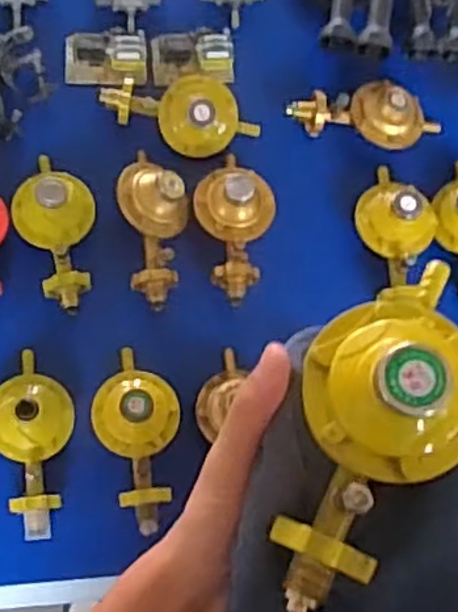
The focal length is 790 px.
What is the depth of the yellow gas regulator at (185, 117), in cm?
85.1
